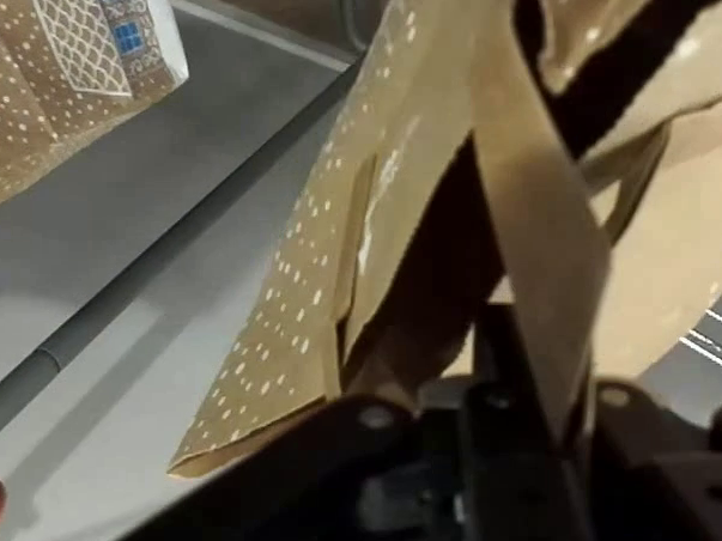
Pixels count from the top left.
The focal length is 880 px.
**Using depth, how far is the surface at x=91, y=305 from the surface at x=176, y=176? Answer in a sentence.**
It's about 50.1 centimetres.

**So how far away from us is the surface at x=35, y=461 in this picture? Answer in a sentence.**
I'd estimate 82.7 centimetres.

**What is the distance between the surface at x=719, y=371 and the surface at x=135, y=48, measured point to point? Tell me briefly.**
approx 91.3 centimetres

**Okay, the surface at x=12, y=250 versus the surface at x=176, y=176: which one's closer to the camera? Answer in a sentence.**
It's the surface at x=12, y=250.

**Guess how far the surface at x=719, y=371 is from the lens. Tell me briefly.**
Approximately 119.6 centimetres.

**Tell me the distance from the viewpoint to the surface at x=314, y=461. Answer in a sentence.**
It's 11.2 centimetres away.

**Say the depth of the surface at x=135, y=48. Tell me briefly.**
About 62.2 centimetres.

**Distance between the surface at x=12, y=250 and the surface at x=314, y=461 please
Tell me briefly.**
Straight line: 104.7 centimetres.

